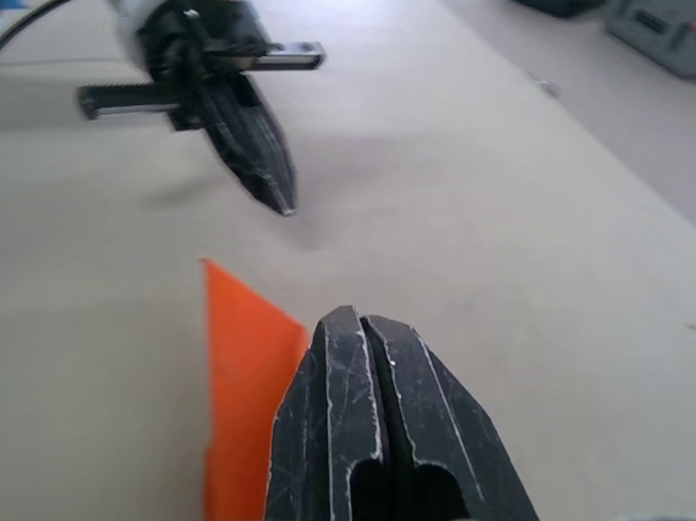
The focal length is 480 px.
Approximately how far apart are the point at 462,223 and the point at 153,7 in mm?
188

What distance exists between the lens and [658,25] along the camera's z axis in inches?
17.39

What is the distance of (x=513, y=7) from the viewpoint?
51.0cm

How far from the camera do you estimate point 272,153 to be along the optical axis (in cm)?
22.0

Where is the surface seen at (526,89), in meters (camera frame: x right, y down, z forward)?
(0.142, -0.136, 0.387)

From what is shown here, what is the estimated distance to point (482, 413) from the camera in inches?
2.66

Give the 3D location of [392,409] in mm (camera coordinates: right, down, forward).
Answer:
(6, 21, 66)

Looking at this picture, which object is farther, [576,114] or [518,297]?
[576,114]

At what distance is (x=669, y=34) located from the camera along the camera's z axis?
43.3 centimetres

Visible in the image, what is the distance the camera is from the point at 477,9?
498 millimetres

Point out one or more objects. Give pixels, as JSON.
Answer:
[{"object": "paper", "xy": [246, 383]}]

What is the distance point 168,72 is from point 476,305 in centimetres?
18.7

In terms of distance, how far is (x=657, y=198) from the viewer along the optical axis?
0.30 metres

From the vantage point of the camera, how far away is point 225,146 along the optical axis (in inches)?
8.76

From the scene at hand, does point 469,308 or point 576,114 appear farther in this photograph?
point 576,114

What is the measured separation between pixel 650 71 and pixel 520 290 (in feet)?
1.06

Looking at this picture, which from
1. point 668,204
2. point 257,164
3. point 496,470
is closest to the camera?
point 496,470
